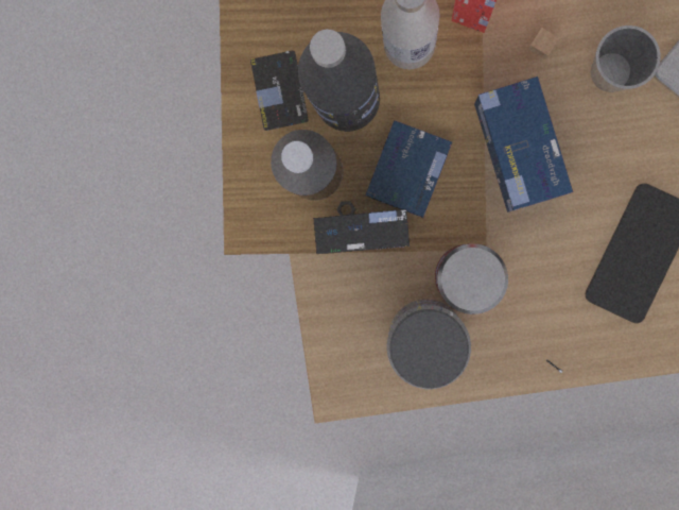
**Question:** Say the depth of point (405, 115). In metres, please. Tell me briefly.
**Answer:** Looking through the camera, point (405, 115) is about 1.159m away.

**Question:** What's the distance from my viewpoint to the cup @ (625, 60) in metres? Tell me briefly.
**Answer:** The range from the camera to the cup @ (625, 60) is 1.138m.

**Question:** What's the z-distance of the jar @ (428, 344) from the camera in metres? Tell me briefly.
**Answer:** The jar @ (428, 344) lies at roughly 1.010m from the camera.

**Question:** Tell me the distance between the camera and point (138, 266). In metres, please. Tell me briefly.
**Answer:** Point (138, 266) appears at a camera distance of 1.919m.

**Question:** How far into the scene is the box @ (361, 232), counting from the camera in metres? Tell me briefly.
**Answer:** Measured from the camera, the box @ (361, 232) is 1.001m away.

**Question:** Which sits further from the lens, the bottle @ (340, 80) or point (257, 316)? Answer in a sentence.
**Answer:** Checking point (257, 316) against the bottle @ (340, 80), the farther from the camera turns out to be point (257, 316).

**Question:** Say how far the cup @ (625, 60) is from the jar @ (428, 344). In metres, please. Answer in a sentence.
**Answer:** The jar @ (428, 344) lies at a distance from the cup @ (625, 60) of about 0.412m.

